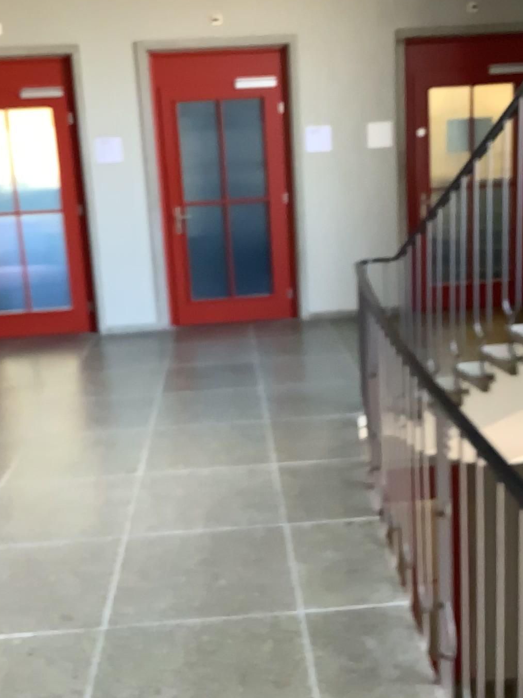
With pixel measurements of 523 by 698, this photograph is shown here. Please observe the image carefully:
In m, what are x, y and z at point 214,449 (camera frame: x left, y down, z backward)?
(0.25, 0.53, -4.45)

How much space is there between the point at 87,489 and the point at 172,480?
1.34 ft

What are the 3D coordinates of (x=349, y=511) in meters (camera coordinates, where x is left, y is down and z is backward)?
(-0.39, 0.71, -3.69)

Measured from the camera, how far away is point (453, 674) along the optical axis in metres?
2.39

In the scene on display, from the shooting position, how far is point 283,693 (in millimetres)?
2544

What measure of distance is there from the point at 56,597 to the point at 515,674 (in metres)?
1.87

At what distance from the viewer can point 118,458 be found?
4.42m

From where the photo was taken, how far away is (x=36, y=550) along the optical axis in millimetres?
3490

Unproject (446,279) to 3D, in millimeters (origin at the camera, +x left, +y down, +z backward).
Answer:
(-898, -334, -4029)

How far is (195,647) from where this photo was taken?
9.15ft

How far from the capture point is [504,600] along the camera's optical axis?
1.86 m

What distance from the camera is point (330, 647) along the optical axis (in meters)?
2.75

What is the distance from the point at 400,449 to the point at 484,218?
3.93ft

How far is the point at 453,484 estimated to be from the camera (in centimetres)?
225

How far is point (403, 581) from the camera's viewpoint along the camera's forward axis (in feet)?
9.93
